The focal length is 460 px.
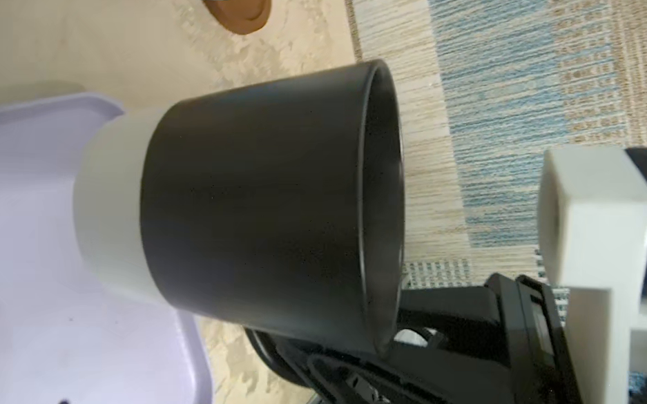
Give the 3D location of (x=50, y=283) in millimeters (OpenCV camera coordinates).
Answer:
(-145, 40, 239)

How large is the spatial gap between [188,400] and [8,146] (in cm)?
18.9

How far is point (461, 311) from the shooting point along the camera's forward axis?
0.620 ft

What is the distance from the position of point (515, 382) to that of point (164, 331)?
220 millimetres

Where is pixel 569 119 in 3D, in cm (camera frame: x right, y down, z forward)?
(31.0, -10.1, 60.5)

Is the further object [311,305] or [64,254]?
[64,254]

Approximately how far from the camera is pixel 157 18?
1.073ft

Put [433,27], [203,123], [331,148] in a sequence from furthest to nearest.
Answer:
1. [433,27]
2. [203,123]
3. [331,148]

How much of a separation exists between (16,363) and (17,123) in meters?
0.112

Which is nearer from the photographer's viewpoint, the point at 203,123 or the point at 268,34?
the point at 203,123

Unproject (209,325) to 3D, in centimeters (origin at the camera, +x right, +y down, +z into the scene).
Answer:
(-8.7, 8.5, 34.6)

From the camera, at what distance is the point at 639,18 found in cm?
55.0

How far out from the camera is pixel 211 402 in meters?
0.322

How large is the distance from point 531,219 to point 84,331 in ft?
1.888

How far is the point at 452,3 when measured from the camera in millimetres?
639

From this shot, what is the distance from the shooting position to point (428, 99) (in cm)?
68.0

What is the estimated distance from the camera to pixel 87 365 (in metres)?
0.254

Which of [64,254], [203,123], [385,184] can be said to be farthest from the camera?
[64,254]

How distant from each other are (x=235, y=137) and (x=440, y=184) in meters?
0.595

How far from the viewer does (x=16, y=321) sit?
0.223 meters

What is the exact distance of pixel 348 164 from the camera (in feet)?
0.395

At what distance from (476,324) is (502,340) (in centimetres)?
1.0
